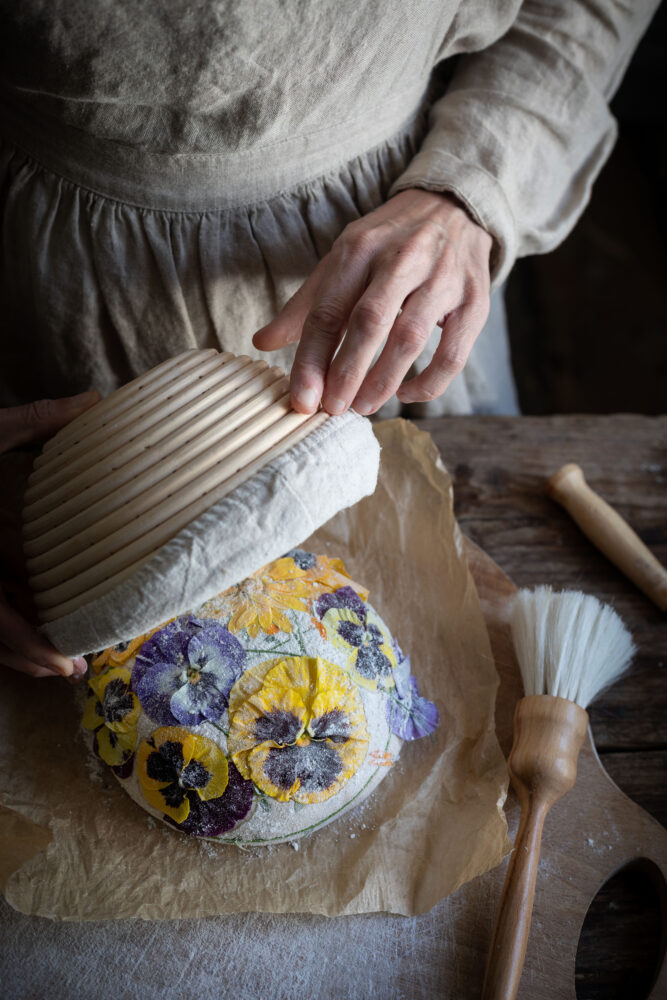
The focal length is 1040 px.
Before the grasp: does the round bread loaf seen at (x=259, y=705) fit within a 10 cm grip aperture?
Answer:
No.
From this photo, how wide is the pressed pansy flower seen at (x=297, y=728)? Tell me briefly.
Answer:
Best guess: 8.1 cm.
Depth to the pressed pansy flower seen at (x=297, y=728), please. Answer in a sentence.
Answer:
I'd estimate 59.6 cm.
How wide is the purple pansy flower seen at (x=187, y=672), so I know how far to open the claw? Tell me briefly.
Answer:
6.8 cm, roughly.
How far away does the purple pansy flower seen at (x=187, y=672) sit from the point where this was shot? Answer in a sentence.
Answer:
It's 61.1 cm away.
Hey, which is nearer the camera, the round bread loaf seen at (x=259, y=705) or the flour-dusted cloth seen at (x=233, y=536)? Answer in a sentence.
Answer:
The flour-dusted cloth is closer to the camera.
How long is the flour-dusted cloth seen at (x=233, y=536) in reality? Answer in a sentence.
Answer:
I'd guess 18.4 cm.
